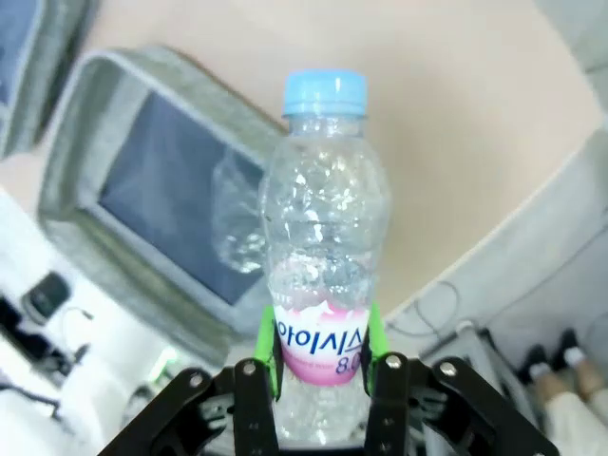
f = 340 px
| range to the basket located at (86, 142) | 30.1 centimeters |
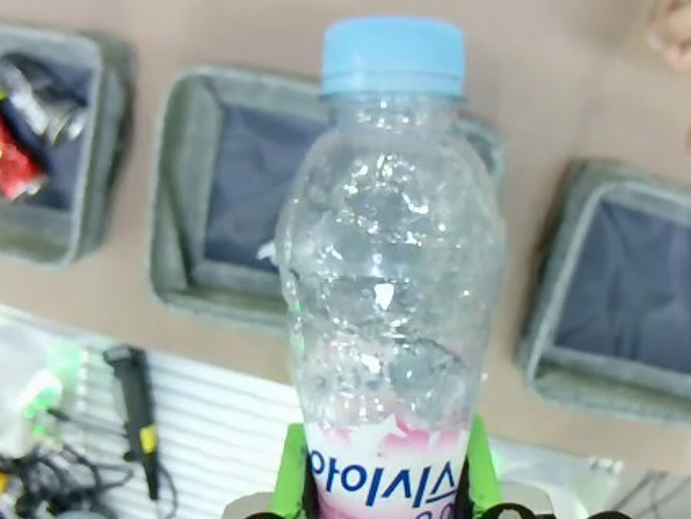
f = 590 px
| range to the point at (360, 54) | 10.6 centimeters |
